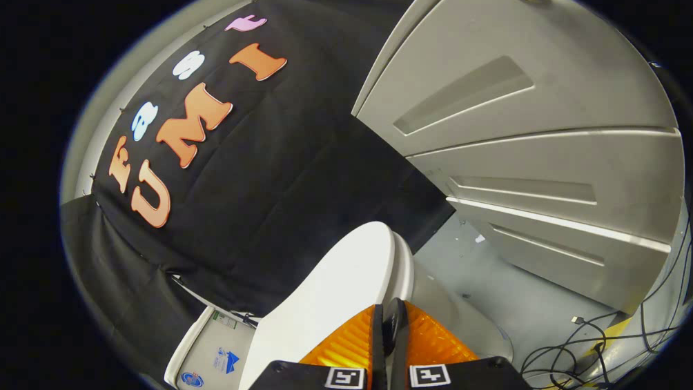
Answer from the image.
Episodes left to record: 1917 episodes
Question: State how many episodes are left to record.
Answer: 1917 episodes

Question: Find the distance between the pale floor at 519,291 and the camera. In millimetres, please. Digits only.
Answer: 338

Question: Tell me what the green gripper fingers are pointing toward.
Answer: The gripper fingers are orange, not green; they point toward the toilet.

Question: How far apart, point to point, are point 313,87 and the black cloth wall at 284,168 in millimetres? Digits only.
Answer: 441

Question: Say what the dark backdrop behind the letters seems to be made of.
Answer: It seems to be made of fabric, hanging with visible creases.

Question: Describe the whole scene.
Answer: A wide, round camera view looks past a gripper at a white toilet in front of a dark backdrop with colorful letters on it. A pale cabinet with drawer-like panels stands to the right, with loose black cables near it. Part of a light-colored container with blue markings shows at the lower left.

